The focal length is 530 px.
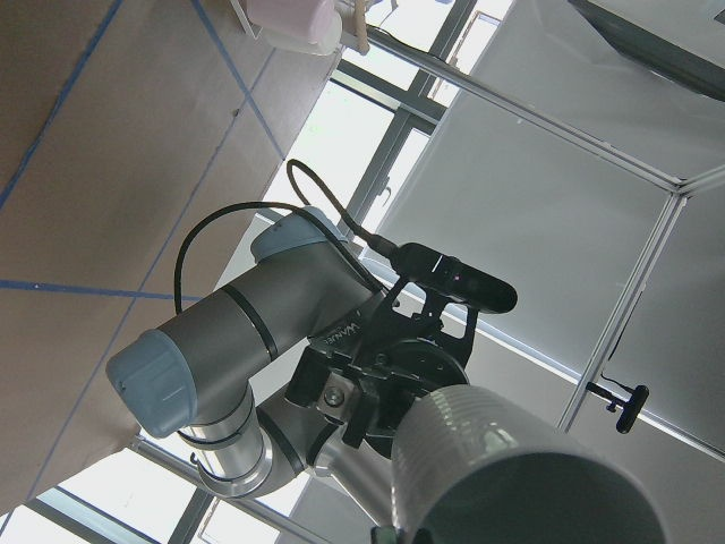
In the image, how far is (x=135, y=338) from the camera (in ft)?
3.230

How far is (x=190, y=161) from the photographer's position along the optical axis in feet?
2.778

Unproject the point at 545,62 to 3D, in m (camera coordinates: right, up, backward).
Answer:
(0.953, 1.110, -2.752)

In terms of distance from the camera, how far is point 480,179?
8.523 ft

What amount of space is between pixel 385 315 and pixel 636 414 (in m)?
1.074

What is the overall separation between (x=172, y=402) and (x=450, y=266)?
234 millimetres

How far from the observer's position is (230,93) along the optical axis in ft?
2.817

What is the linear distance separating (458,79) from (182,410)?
1.132 metres

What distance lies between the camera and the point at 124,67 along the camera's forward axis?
1.907 feet

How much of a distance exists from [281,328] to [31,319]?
1.269 feet

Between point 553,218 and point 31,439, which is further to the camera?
point 553,218

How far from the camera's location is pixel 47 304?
664 millimetres

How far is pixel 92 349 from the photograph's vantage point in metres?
0.844

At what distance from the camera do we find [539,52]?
2.755 meters

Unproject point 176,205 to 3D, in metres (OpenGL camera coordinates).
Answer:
(-0.311, 0.115, -0.877)

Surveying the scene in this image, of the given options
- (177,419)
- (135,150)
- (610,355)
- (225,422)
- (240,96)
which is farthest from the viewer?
(610,355)

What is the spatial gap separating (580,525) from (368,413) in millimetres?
97

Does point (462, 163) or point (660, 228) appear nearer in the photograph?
point (660, 228)

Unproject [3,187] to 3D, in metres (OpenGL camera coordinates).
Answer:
(-0.345, 0.084, -0.503)

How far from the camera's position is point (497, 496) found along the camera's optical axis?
0.208 meters

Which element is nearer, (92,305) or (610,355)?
(92,305)

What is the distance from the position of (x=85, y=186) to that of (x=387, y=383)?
507 millimetres

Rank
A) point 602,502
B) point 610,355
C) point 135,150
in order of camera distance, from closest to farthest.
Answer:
point 602,502 < point 135,150 < point 610,355
